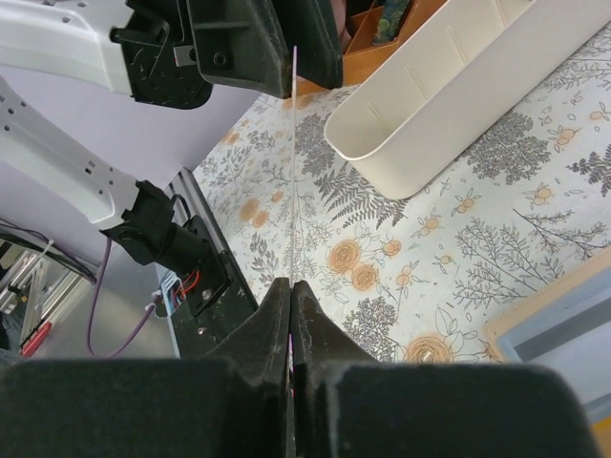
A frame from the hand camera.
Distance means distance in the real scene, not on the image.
<question>Straight-line distance, pixel x=479, y=169 to pixel x=143, y=23? Roughly is fine.</question>
<answer>Roughly 31 cm.</answer>
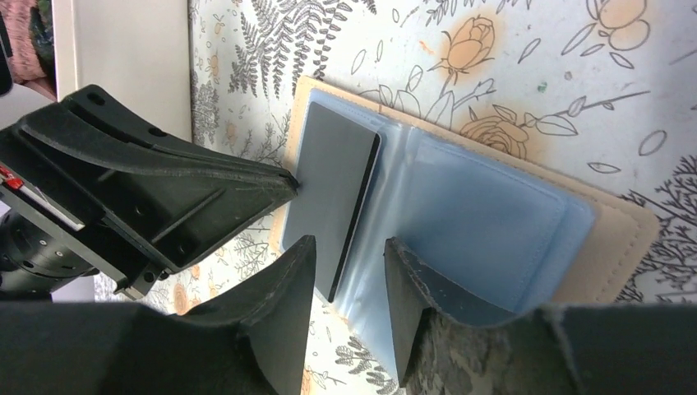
<question>Straight-line distance, pixel x=167, y=77 to pixel x=122, y=256? Roughly is fine.</question>
<answer>Roughly 16 cm.</answer>
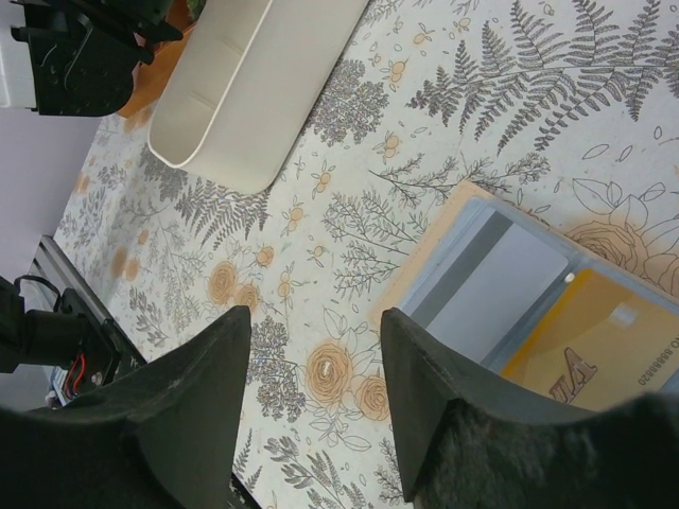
<question>Straight-line distance, pixel x=663, y=388 to pixel x=376, y=406? Roughly is fine.</question>
<answer>Roughly 15 cm.</answer>
